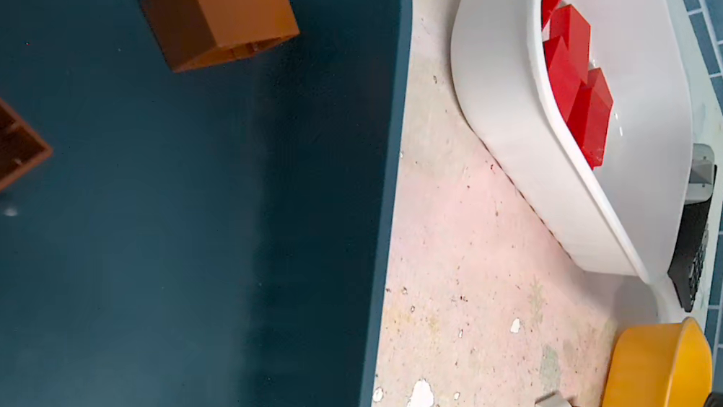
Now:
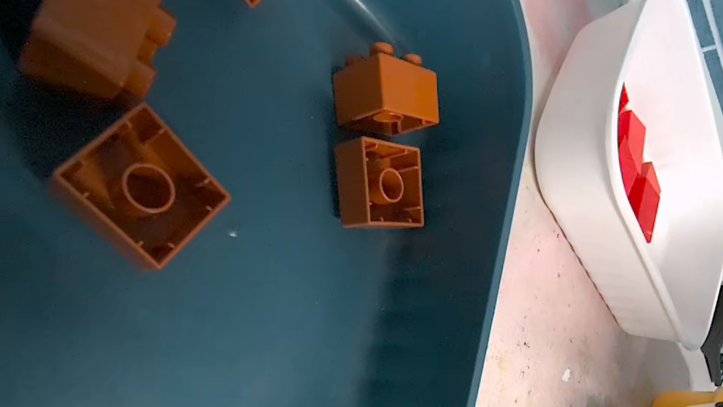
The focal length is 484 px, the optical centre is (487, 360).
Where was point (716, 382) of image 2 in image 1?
[687, 307]
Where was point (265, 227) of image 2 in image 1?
[62, 197]
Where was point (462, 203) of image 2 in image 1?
[339, 140]
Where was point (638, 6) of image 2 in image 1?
out of view
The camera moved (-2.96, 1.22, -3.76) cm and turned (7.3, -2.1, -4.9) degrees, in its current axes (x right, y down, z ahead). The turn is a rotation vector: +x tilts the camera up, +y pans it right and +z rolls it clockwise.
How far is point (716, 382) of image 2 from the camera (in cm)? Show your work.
In image 1: (687, 307)
Lens distortion: small
With the camera's turn undone = (687, 307) rotated by (-7.3, 2.1, 4.9) degrees = (709, 387)
Disparity in x = 709 − 716 = -7 px, too small to triangulate
Depth by eye ≈ 69.3 cm
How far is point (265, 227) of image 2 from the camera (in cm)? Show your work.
In image 1: (62, 197)
Lens distortion: small, but non-square pixels can throw off triangulation
Depth by eye ≈ 19.2 cm
